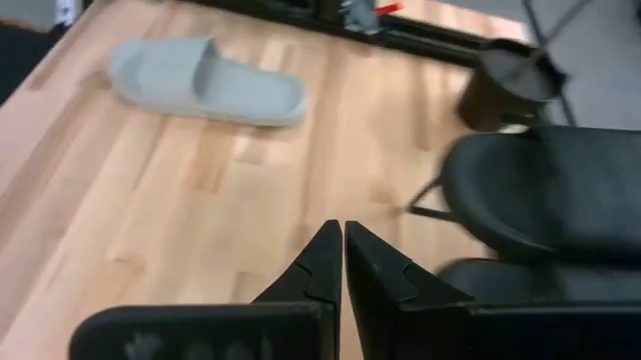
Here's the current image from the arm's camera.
Seen from the camera, the lone grey slide at [205, 82] lies at a depth of 0.409 m.
Pixel [102, 38] is at a depth of 0.467 m.
Relative to the camera, pixel [357, 120] sits at a depth of 0.468 m.
Depth-wise, of pixel [562, 115] and pixel [224, 85], the nearer is pixel [224, 85].
In camera coordinates, pixel [512, 15] has a depth of 2.421 m.
The depth of pixel [67, 117] is 0.393 m.
The camera is separated from pixel [29, 105] by 0.393 m.
